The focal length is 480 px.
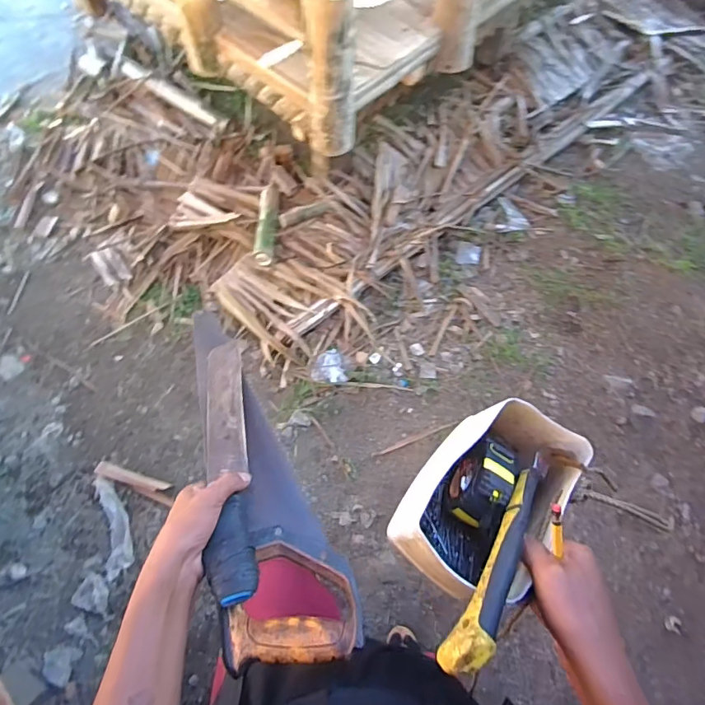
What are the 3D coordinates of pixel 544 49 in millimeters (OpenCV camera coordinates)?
(929, -1467, 2303)

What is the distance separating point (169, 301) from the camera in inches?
69.22

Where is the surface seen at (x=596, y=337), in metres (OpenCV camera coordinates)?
(0.887, -0.055, 1.731)

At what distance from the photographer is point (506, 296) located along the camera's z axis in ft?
5.917

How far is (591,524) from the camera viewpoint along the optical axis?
1424 millimetres

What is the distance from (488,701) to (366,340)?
1092 millimetres

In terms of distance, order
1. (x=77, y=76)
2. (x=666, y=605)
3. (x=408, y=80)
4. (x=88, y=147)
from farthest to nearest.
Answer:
(x=77, y=76) > (x=88, y=147) > (x=666, y=605) > (x=408, y=80)

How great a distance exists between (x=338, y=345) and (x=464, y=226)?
722 millimetres

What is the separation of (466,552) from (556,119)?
230.2 cm

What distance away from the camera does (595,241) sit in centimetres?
191.7

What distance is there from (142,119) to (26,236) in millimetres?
687

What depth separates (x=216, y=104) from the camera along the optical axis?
2084 millimetres

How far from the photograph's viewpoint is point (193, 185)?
1.903 m

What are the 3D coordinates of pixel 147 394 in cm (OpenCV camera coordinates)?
(-69.9, 14.4, 162.2)

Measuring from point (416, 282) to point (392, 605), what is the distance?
42.81 inches

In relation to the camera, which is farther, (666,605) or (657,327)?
(657,327)

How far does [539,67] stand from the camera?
2.248 meters

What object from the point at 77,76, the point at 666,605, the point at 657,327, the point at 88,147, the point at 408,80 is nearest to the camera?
the point at 408,80

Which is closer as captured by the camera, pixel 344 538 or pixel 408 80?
pixel 408 80

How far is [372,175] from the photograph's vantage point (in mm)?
1890

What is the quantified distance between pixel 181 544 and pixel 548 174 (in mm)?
2127

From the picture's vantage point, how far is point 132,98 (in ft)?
6.894

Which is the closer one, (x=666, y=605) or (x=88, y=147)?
(x=666, y=605)
